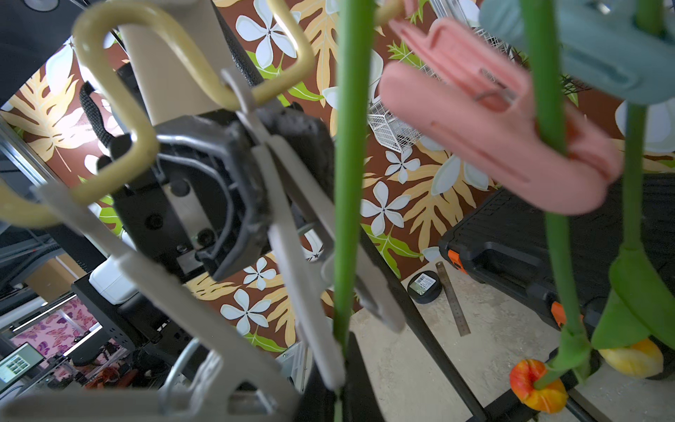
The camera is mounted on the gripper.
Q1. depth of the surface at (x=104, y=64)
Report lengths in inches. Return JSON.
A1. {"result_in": 2.4}

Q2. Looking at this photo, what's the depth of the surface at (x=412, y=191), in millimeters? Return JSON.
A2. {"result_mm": 665}

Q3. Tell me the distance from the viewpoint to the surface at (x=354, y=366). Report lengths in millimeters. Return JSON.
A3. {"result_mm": 74}

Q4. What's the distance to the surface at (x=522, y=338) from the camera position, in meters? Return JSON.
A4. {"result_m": 0.371}

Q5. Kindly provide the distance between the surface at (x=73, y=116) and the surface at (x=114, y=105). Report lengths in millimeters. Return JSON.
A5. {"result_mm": 791}

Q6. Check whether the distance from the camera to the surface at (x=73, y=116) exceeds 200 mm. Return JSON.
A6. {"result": true}

